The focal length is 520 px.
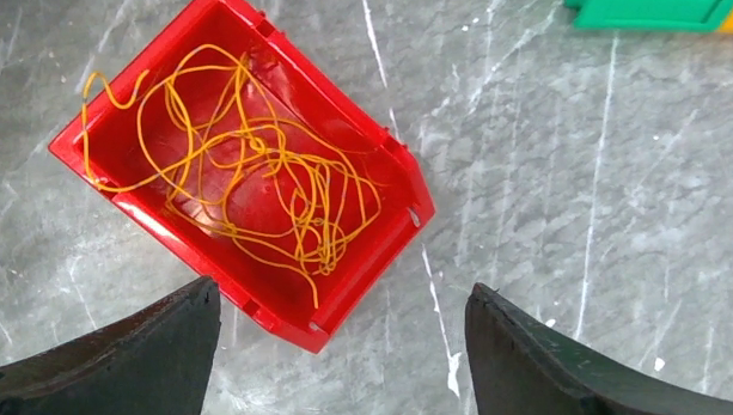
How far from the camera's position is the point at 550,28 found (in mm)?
394

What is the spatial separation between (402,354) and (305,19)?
239 millimetres

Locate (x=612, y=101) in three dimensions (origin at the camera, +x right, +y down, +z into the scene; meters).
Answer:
(0.192, -0.083, 0.405)

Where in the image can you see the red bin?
[385, 165]

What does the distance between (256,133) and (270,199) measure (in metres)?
0.044

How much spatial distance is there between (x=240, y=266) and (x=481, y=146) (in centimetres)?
19.1

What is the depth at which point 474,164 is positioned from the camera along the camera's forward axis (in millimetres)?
376

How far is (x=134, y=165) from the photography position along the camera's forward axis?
28.1cm

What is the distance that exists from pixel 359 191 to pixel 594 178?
0.195 m

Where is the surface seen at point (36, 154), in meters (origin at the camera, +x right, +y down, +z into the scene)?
(-0.200, -0.032, 0.311)

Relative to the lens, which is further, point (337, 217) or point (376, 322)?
point (376, 322)

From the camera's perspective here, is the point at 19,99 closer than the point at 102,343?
No

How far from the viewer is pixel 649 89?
0.413 meters

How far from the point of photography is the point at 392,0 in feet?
1.199

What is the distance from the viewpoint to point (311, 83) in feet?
0.891

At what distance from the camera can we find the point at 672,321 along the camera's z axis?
0.413 meters

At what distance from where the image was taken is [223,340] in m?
0.332

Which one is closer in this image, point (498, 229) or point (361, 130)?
point (361, 130)
